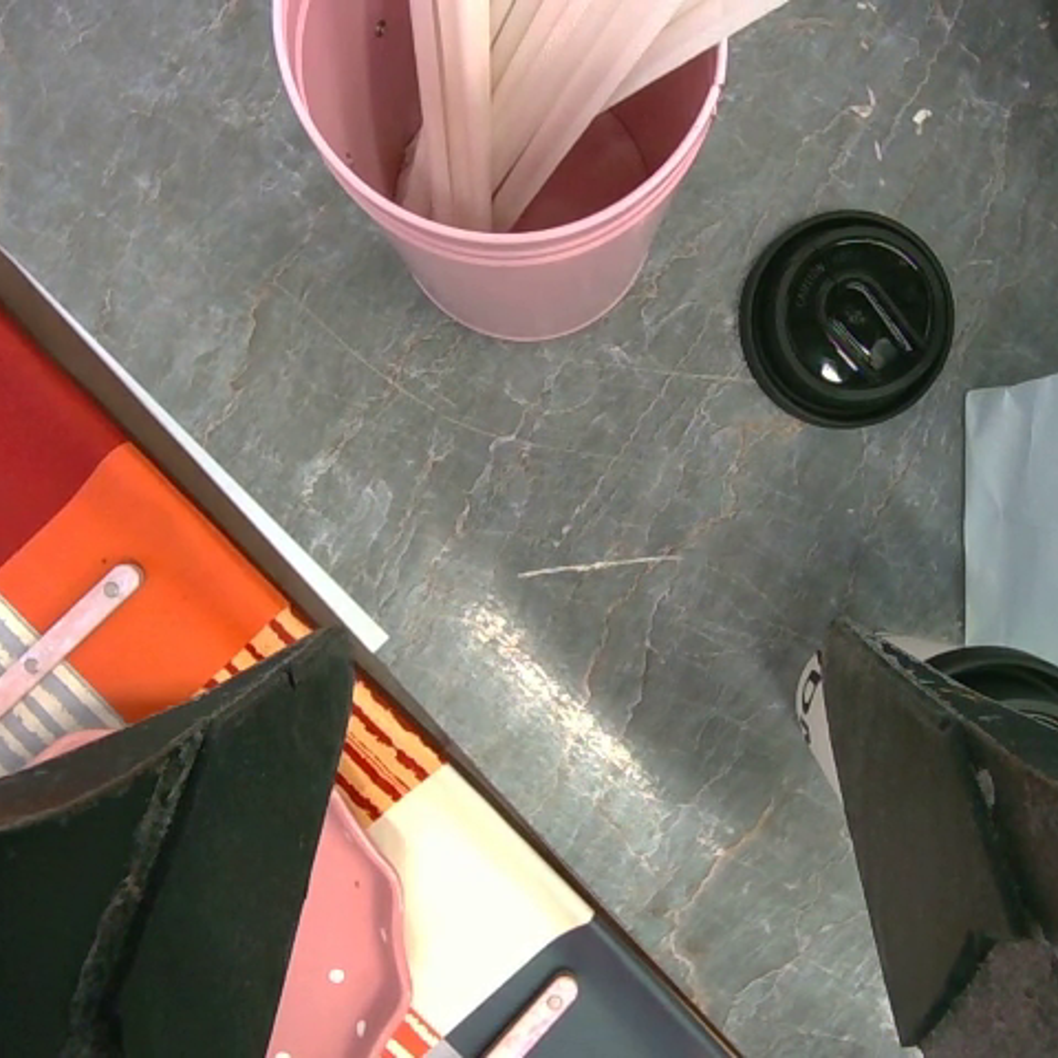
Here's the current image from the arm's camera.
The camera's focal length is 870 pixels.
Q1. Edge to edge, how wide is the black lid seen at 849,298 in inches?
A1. 3

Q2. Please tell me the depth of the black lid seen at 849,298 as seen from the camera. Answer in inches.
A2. 14

